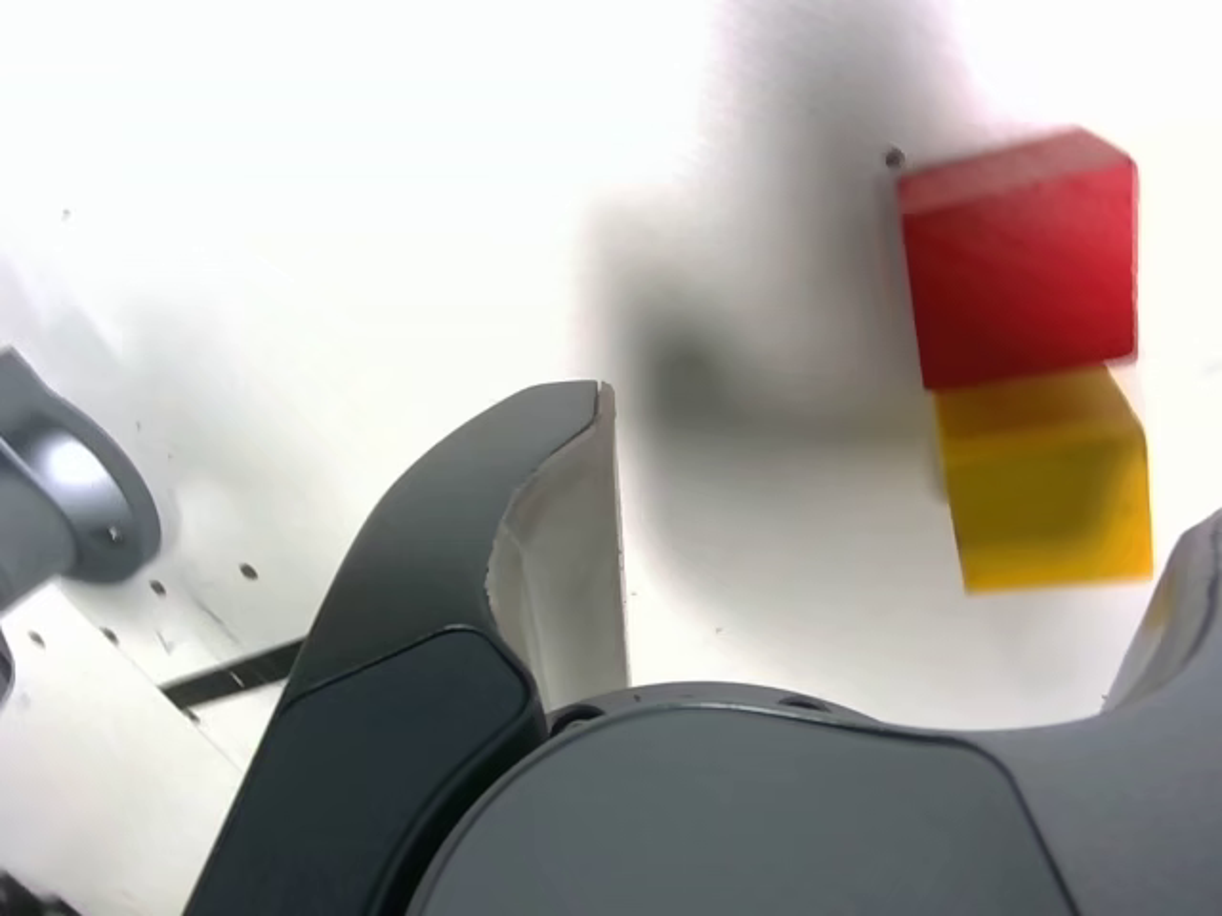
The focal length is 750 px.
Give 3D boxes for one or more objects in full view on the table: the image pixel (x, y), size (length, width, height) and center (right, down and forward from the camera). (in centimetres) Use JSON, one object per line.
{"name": "red cube", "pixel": [1022, 260], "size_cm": [4.0, 3.9, 4.2], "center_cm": [8.6, -4.5, 16.3]}

